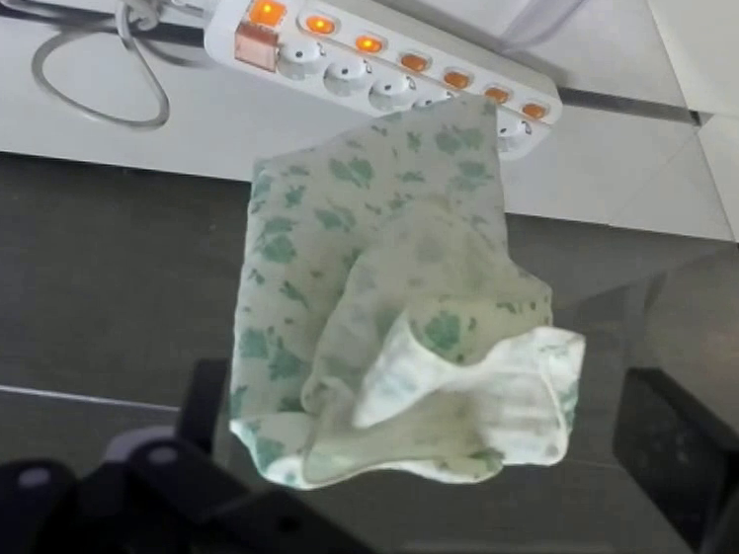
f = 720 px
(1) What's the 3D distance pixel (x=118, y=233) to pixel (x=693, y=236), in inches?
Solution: 19.5in
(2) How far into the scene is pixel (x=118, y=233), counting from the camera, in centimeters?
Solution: 69.1cm
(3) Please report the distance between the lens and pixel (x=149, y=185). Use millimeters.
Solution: 733mm
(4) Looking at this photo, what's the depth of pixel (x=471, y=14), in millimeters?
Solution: 617mm
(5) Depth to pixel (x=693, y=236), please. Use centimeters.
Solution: 48.7cm
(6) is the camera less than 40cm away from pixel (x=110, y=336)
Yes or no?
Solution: No
